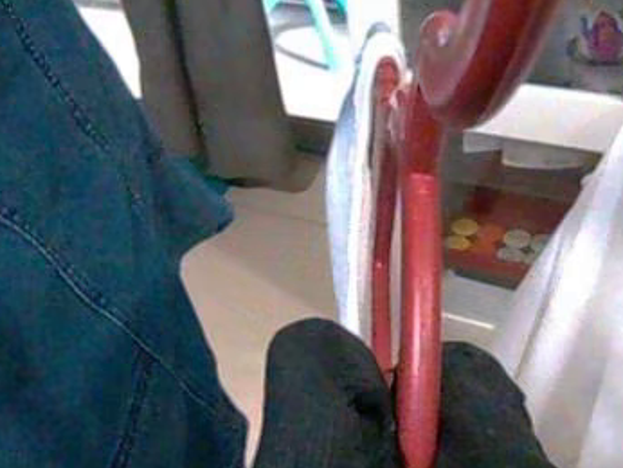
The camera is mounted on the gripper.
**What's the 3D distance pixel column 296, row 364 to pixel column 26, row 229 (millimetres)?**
267 mm

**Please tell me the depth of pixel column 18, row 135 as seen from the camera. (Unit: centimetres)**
32.0 cm

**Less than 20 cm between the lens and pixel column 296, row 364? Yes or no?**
Yes

